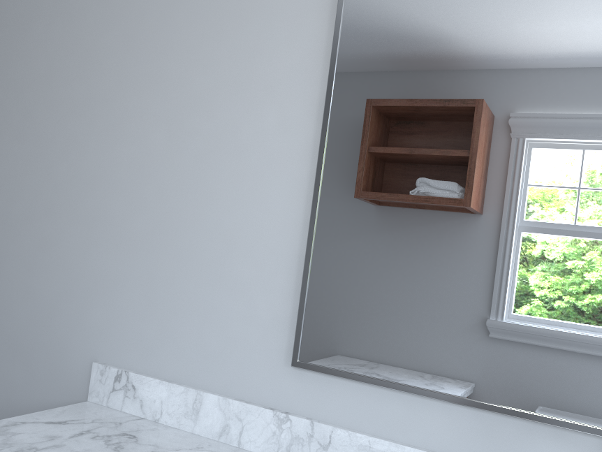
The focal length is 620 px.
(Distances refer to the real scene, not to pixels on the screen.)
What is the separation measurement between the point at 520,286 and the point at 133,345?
102 centimetres

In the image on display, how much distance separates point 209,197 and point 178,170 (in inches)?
5.0

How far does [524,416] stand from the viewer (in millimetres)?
1212

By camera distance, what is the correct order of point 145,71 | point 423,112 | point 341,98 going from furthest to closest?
point 145,71, point 341,98, point 423,112

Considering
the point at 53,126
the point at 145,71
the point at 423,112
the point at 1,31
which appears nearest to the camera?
the point at 423,112

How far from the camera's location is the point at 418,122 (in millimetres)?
1363

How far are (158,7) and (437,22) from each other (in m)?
0.82

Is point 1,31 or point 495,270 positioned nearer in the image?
point 495,270

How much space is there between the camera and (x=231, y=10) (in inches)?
64.6

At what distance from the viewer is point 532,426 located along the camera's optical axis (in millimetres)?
1230

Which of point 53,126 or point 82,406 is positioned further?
point 53,126

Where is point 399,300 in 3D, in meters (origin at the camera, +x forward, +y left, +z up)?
(1.34, -0.21, -0.16)

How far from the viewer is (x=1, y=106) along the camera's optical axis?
200cm

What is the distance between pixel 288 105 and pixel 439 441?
0.85 metres

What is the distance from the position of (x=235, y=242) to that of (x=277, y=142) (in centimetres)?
27

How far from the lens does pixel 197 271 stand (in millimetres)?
1610

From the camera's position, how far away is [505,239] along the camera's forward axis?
1.26 metres

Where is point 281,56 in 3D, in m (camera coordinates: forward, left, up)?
(1.56, 0.05, 0.43)

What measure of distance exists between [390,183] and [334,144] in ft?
0.55

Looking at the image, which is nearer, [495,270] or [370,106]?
[495,270]

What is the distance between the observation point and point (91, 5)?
1.87 m

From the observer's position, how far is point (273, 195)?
153 cm

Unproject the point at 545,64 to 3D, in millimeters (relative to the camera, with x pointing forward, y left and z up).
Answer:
(1261, -490, 323)
